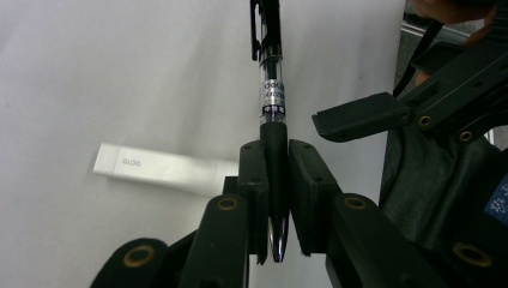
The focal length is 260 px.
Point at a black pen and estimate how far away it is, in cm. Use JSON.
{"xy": [268, 48], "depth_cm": 10.8}
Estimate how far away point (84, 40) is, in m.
0.191
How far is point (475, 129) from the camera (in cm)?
11.9
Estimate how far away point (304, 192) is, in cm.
7.6
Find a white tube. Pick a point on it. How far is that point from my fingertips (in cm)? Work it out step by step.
Where the fingertips would meet: at (276, 161), depth ≈ 11.4 cm
White tube: at (191, 174), depth ≈ 15.5 cm
Ahead = object depth − fingertip depth = 15.5 − 11.4 = 4.1 cm
Right of the fingertips ≈ -4.7 cm
Down from the fingertips ≈ 1.1 cm
Straight-line distance = √(ahead² + right² + down²) = √(4.1² + (-4.7)² + 1.1²) = 6.3 cm
